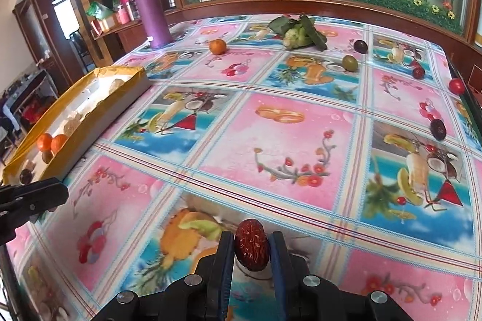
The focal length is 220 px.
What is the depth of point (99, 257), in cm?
15.5
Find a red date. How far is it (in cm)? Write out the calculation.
Location: (251, 244)
Endpoints: (246, 219), (256, 271)
Apparent size = √((256 − 246)² + (271 − 219)²) = 53 px
Actual size ≈ 2.9 cm
Depth = focal length × actual size ÷ apparent size = 220 × 2.9 ÷ 53 = 12.0 cm
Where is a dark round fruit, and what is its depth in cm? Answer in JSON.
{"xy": [360, 46], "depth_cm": 31.1}
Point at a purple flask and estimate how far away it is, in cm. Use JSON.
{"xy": [160, 34], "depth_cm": 45.6}
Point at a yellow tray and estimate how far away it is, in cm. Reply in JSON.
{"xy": [90, 97], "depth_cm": 35.8}
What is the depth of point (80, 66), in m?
2.642
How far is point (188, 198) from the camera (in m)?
0.183
